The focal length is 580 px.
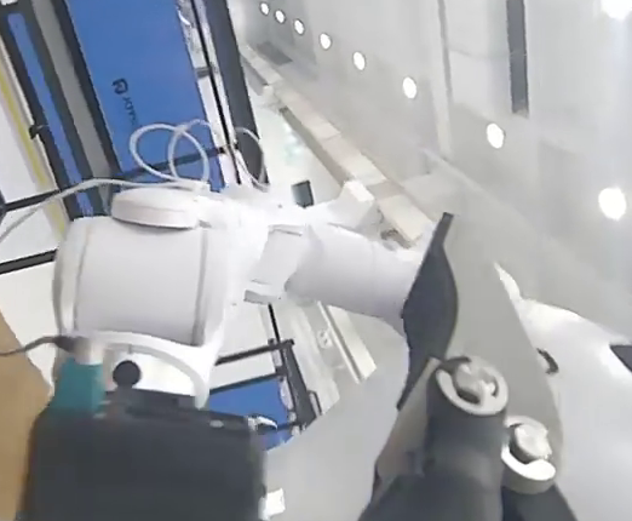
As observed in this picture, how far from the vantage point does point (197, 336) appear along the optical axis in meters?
0.305

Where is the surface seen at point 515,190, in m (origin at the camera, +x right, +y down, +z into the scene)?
(1.712, -0.627, 5.639)

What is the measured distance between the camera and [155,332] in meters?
0.292

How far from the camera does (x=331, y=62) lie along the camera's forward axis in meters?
6.856

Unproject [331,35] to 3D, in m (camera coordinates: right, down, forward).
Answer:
(0.209, -2.580, 6.726)

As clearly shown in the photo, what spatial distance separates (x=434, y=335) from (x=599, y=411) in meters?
0.431

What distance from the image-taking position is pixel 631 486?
46.2cm

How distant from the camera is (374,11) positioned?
609.4 cm

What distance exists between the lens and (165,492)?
6.31 inches

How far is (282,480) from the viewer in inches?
22.85

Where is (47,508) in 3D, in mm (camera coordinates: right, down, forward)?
(-73, 70, 155)

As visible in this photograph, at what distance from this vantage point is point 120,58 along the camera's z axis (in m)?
2.814

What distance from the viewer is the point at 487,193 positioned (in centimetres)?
591.5

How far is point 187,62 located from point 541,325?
2.728 m

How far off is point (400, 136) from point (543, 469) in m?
6.808
